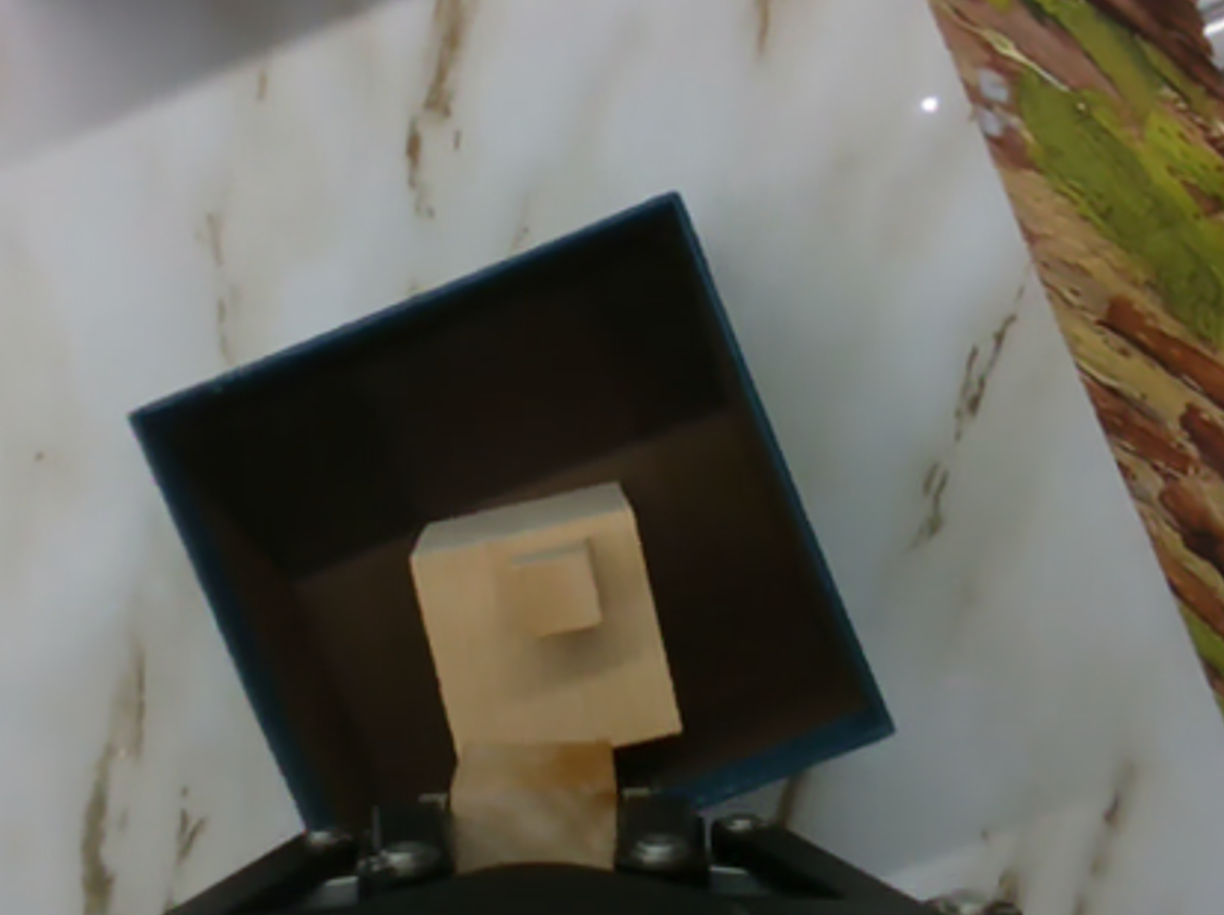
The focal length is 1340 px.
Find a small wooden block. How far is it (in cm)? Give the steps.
Position in the image: (552, 593)
Edge pixels: (509, 602), (595, 582)
Size in pixels = sqrt((595 - 509)^2 + (602 - 582)^2) = 88 px
True size ≈ 2.2 cm
Depth = focal length * true size / size in pixels = 1340 * 2.2 / 88 = 33.5 cm
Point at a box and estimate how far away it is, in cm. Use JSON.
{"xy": [537, 383], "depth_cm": 39.5}
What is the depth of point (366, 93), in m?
0.390
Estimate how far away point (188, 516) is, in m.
0.335
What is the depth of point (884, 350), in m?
0.396
